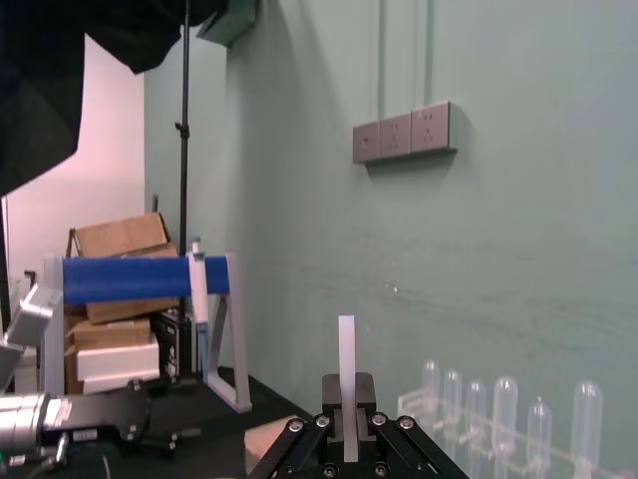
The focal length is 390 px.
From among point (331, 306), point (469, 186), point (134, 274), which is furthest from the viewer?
point (331, 306)

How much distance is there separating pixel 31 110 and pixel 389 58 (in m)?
0.998

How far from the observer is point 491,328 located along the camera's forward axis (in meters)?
0.709

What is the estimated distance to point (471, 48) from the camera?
0.727m

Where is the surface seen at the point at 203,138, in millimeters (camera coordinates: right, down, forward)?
(-516, -467, 1699)

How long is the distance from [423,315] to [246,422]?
408 millimetres

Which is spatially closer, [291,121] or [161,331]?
[291,121]

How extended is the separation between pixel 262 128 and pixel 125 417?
107.3 centimetres

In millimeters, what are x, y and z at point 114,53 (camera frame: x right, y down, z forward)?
(-597, -551, 1114)

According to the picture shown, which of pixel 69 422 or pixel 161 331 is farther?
pixel 161 331

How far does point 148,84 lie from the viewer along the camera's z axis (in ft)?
7.770

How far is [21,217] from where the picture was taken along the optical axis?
213.0 cm

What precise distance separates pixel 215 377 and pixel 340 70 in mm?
794

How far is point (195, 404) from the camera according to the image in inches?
27.90

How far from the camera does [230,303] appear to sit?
716 mm

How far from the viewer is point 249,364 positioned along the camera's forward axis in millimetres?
1421

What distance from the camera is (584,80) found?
58.7 centimetres

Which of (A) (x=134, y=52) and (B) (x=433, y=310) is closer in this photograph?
(B) (x=433, y=310)

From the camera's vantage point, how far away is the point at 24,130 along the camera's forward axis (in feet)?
3.572

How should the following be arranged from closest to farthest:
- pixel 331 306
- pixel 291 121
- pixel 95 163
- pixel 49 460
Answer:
pixel 49 460 < pixel 331 306 < pixel 291 121 < pixel 95 163

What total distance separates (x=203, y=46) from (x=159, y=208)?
955 mm

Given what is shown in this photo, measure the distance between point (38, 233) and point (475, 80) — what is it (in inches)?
93.74

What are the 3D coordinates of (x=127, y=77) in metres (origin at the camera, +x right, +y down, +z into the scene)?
(-1.195, -1.030, 2.378)
